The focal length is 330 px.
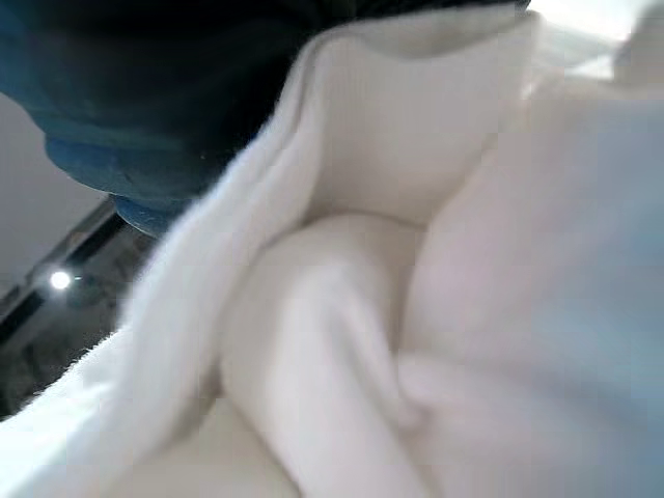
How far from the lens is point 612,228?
63 mm

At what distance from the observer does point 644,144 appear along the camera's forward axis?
0.204 feet

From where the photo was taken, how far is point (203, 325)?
0.200ft

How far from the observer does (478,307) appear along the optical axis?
0.067 meters

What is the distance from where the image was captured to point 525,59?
0.067m

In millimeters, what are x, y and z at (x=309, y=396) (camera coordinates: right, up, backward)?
(-1, -24, -59)

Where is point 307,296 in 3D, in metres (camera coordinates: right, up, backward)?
(-0.002, -0.006, -0.061)

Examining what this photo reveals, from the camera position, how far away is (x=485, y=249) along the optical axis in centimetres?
6.9

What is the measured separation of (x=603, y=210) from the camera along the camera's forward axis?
0.064 meters

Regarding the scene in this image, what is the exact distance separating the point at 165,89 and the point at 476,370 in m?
0.079

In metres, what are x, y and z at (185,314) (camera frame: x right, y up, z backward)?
(-0.023, -0.009, -0.058)

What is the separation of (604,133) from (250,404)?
3.48 inches

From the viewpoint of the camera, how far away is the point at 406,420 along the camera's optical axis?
0.061 metres

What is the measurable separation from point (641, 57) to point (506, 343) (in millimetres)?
120

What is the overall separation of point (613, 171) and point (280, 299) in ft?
0.229

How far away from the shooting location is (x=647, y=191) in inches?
2.41

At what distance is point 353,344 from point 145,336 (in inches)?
1.42
